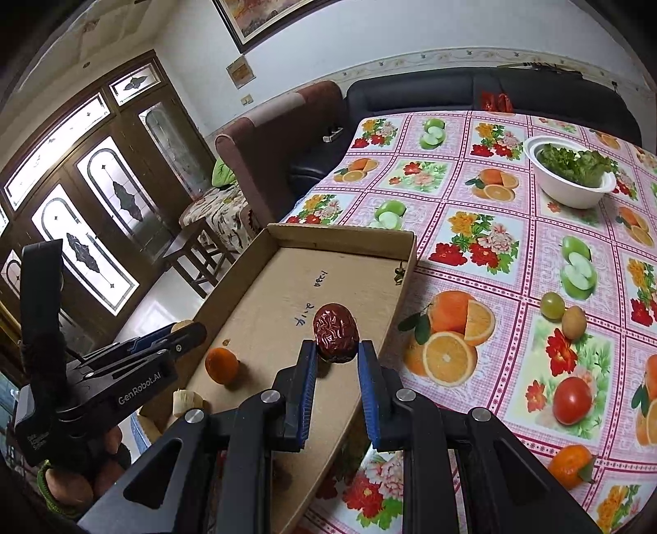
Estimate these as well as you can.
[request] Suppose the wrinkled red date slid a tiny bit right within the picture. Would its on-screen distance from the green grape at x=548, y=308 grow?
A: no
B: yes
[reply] A
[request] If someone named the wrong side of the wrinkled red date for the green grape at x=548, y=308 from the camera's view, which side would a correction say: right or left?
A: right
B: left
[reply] A
